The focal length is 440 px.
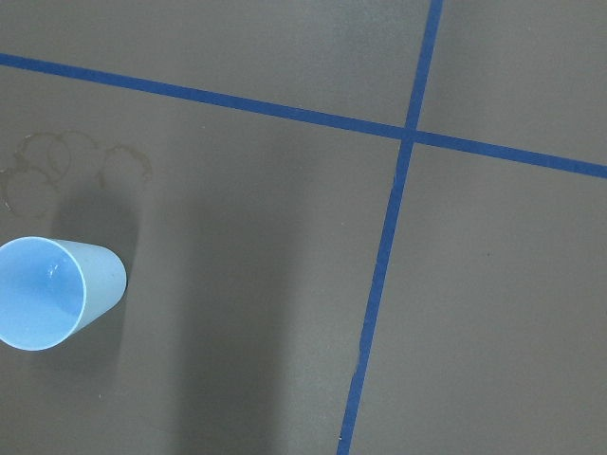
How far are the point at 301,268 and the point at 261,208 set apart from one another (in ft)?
0.20

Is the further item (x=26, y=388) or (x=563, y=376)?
(x=26, y=388)

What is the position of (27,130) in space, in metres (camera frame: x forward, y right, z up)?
(0.380, -0.240, 0.083)

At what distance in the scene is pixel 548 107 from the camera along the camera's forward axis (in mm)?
355

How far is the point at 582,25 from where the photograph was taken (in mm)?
352

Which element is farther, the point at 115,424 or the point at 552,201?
the point at 115,424

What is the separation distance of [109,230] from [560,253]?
37.7cm

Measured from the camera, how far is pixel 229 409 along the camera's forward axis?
37.3cm

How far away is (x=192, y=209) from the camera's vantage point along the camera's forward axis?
37.2 centimetres

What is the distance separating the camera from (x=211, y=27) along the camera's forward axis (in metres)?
0.37

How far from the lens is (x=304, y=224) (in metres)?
0.37

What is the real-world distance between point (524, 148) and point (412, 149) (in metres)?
0.09

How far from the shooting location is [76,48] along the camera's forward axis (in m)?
0.38

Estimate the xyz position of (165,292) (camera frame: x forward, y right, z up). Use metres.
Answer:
(0.375, -0.118, -0.057)

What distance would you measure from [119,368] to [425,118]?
0.34m

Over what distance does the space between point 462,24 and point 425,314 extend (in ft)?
0.79

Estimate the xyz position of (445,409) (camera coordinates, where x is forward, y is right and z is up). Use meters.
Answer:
(0.363, 0.118, -0.152)

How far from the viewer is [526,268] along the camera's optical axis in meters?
0.36

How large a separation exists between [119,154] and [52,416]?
237 millimetres

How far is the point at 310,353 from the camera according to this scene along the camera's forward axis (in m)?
0.37
